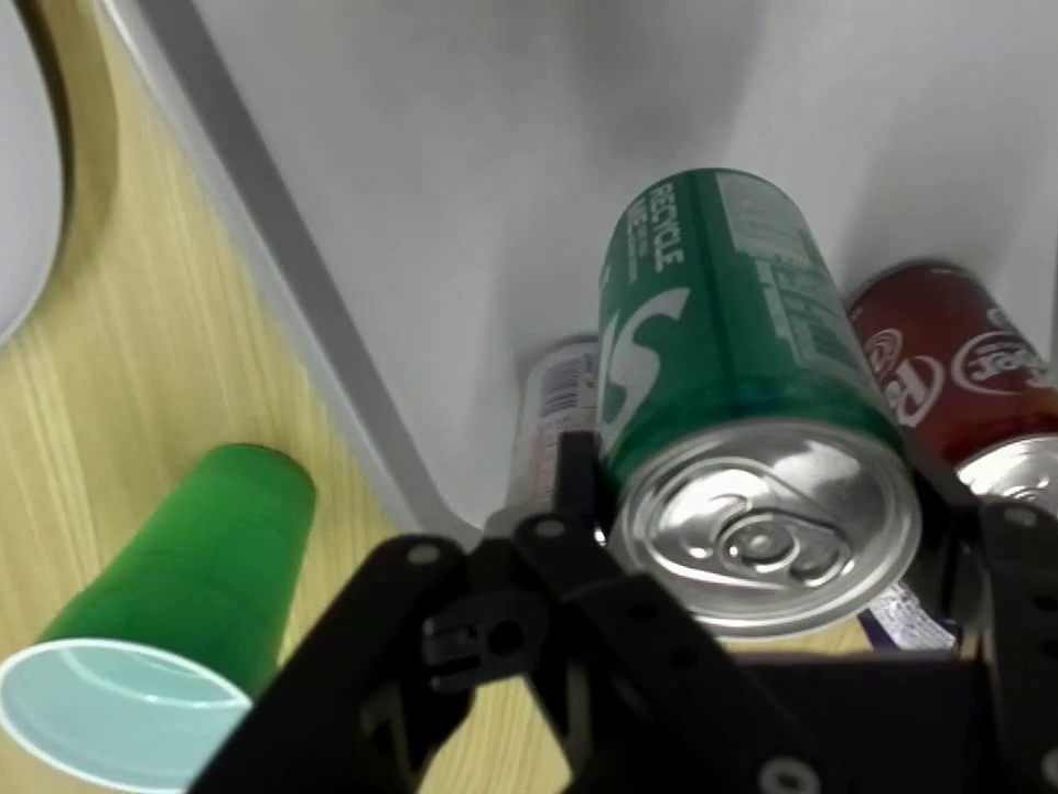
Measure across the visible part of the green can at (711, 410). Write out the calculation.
True span ≈ 4.9 cm
Opposite edges: (601, 439), (867, 370)
Span in the image = √((867 - 601)² + (439 - 370)²) = 275 px
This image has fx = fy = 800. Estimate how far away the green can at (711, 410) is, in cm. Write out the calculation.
Depth = focal length · true span / span in the image = 800 · 4.9 / 275 = 14.3 cm
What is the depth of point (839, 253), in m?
0.30
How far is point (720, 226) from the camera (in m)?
0.18
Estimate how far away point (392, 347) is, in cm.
32.6
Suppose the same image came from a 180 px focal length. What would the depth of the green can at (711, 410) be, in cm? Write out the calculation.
Depth = focal length · true span / span in the image = 180 · 4.9 / 275 = 3.2 cm
